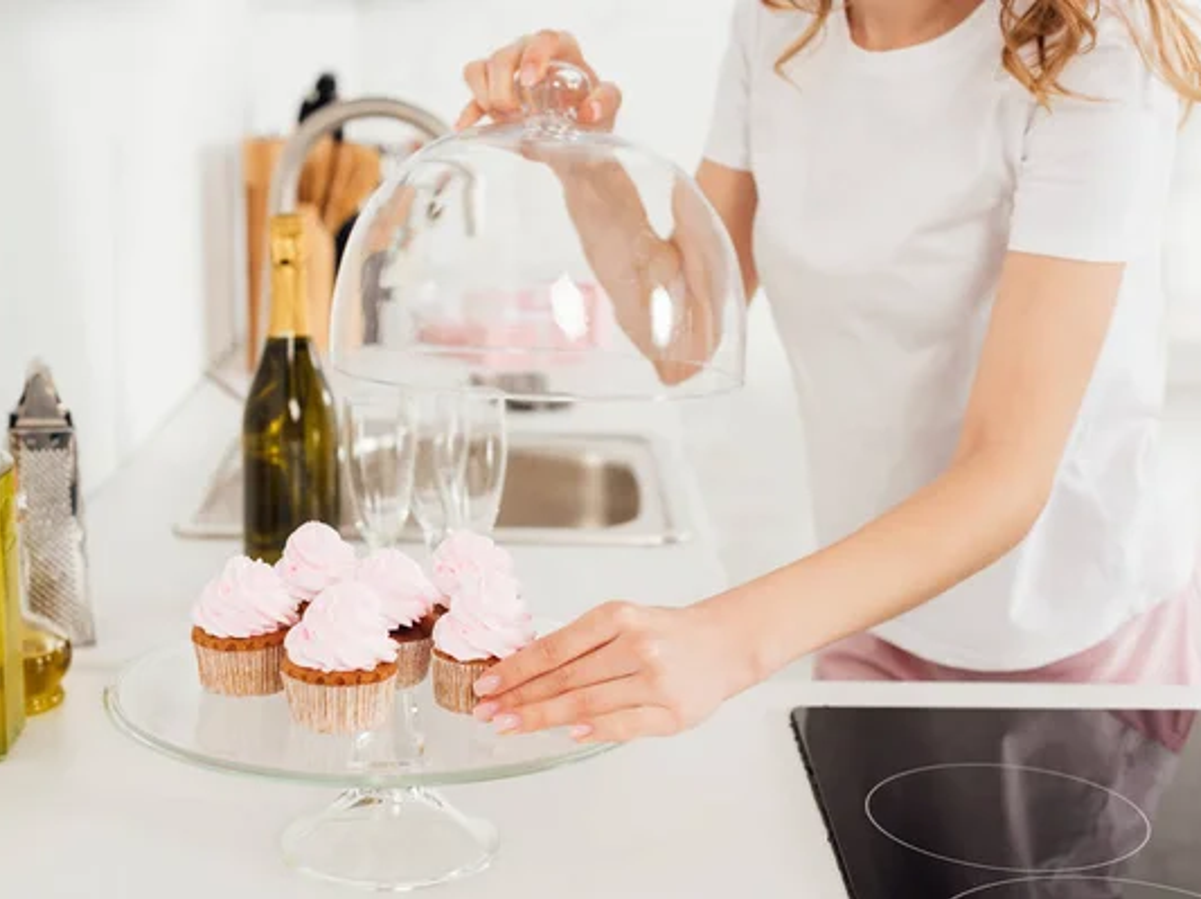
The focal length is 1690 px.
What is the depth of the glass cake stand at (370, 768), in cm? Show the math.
Endpoints: (115, 675), (591, 755)
True span ≈ 27.9 cm
Span in the image = √((591 − 115)² + (755 − 675)²) = 483 px
Distance = focal length × true span / span in the image = 1690 × 27.9 / 483 = 97.6 cm
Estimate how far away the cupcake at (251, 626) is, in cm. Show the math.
Endpoints: (242, 555), (242, 696)
True span ≈ 8.8 cm
Span in the image = 696 − 555 = 141 px
Distance = focal length × true span / span in the image = 1690 × 8.8 / 141 = 105.5 cm
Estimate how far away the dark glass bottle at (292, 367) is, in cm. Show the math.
Endpoints: (274, 215), (280, 556)
True span ≈ 31.0 cm
Span in the image = √((280 − 274)² + (556 − 215)²) = 341 px
Distance = focal length × true span / span in the image = 1690 × 31.0 / 341 = 153.6 cm
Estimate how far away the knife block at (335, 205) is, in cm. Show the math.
Endpoints: (251, 138), (251, 369)
True span ≈ 37.7 cm
Span in the image = 369 − 138 = 231 px
Distance = focal length × true span / span in the image = 1690 × 37.7 / 231 = 275.8 cm
